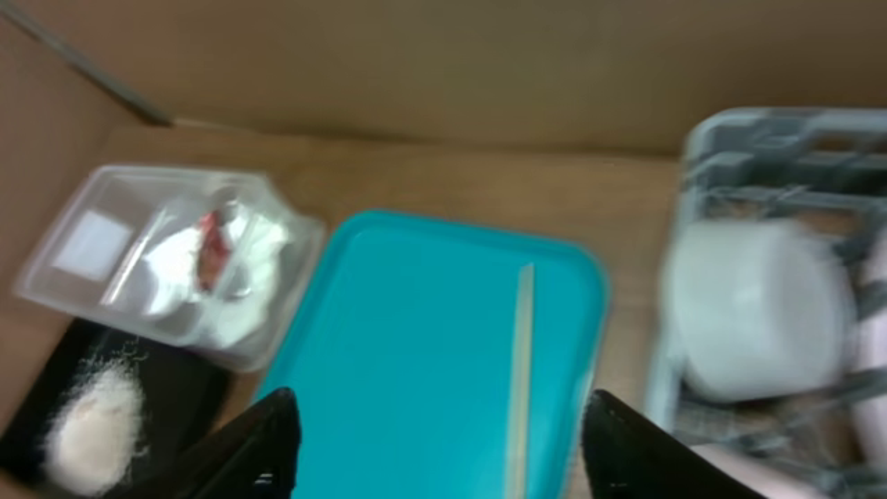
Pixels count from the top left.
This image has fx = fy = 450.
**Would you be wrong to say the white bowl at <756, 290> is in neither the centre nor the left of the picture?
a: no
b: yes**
a

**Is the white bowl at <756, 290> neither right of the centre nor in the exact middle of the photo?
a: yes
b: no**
b

